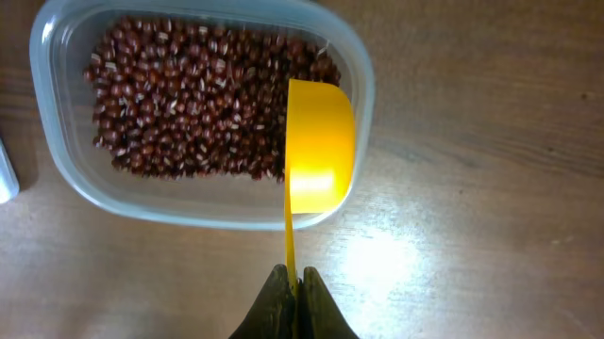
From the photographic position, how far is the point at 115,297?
0.28 m

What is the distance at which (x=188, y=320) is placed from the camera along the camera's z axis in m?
0.30

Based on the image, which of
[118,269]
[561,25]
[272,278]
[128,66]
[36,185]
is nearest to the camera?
[272,278]

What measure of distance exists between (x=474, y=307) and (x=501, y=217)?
10.2cm

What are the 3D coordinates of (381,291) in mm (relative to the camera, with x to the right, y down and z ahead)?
(78, 116, 287)

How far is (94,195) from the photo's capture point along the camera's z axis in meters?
0.24

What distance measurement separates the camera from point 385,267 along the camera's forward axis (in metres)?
0.28

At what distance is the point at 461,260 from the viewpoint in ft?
0.91

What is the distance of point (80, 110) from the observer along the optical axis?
0.718ft

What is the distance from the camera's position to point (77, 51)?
0.660ft

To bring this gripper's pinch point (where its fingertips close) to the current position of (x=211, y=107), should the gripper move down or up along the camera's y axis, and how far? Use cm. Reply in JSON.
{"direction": "up", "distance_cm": 7.1}

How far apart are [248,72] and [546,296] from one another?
34.4 cm

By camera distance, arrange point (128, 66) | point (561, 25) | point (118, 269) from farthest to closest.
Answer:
point (118, 269), point (561, 25), point (128, 66)

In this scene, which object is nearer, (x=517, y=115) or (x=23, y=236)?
(x=517, y=115)

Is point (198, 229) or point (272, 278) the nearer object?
point (272, 278)

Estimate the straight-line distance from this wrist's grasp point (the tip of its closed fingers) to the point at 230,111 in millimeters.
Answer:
122

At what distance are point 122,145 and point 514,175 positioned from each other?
285mm

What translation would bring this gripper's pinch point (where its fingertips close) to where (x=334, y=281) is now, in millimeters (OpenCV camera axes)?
(33, 69, 187)

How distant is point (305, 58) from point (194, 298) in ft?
0.78

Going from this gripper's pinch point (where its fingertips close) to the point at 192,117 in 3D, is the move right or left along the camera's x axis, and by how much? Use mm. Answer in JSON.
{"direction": "left", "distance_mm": 63}

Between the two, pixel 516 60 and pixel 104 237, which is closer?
pixel 516 60

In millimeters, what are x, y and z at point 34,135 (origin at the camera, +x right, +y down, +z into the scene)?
(-196, -25, 225)

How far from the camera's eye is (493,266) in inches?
11.01

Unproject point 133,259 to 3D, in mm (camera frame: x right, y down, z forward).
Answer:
(-146, 80, 268)

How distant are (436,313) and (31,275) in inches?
14.92

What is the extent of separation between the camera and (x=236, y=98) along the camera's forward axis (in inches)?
7.20

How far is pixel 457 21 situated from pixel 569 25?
7.7cm
